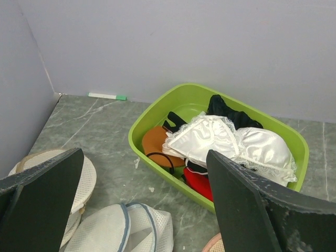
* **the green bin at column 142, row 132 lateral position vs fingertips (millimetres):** left by 25
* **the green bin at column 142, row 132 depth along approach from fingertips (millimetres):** 256
